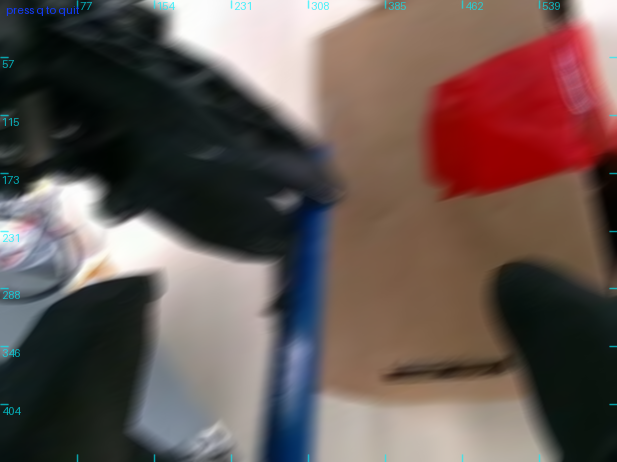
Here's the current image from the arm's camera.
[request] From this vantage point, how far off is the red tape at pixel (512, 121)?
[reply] 14.6 cm
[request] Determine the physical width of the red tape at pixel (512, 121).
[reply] 5.0 cm
